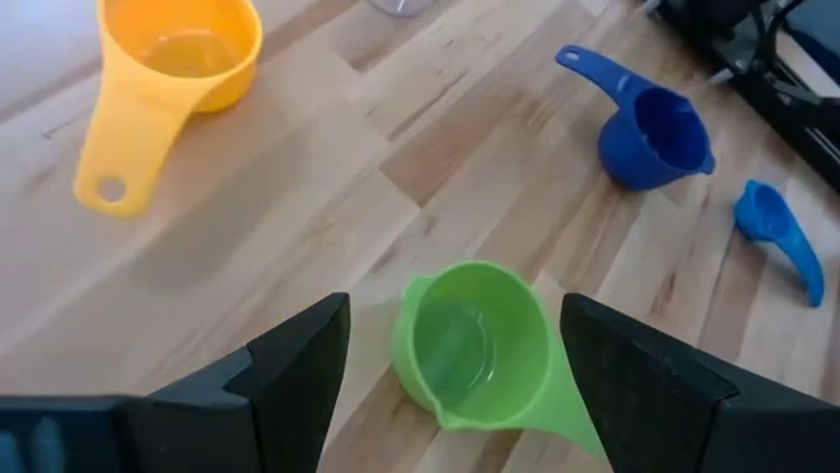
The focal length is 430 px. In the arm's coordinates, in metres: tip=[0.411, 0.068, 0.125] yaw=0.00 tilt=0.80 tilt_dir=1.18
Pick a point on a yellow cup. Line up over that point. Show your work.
Yellow cup: at (181, 45)
Going straight down, the gripper lands at: (351, 363)
Gap right in the image ≈ -0.111 m
Gap up in the image ≈ 0.169 m
Image right, in the arm's axes = (cos(yaw), sin(yaw)) = (cos(0.00), sin(0.00)) = (1.000, 0.000)
Image up, in the arm's axes = (-sin(yaw), cos(yaw)) = (0.000, 1.000)
Move = gap right × image right + gap up × image up = -0.111 × (1.000, 0.000) + 0.169 × (0.000, 1.000) = (-0.111, 0.169) m
New position = tip + move = (0.411, 0.068) + (-0.111, 0.169) = (0.300, 0.237) m
Distance to move = √((-0.111)² + 0.169²) = 0.202 m
Lined up to begin with (within 0.02 m)? 0.202 ≥ 0.02, so no
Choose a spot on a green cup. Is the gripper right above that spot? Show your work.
Green cup: at (482, 368)
Going straight down, the gripper lands at: (351, 363)
Gap right in the image ≈ 0.078 m
Gap up in the image ≈ -0.001 m
Image right, in the arm's axes = (cos(yaw), sin(yaw)) = (cos(0.00), sin(0.00)) = (1.000, 0.000)
Image up, in the arm's axes = (-sin(yaw), cos(yaw)) = (0.000, 1.000)
Move = gap right × image right + gap up × image up = 0.078 × (1.000, 0.000) + (-0.001) × (0.000, 1.000) = (0.078, -0.001) m
New position = tip + move = (0.411, 0.068) + (0.078, -0.001) = (0.489, 0.067) m
Distance to move = √(0.078² + (-0.001)²) = 0.078 m
Lined up (within 0.02 m)? 0.078 ≥ 0.02, so no
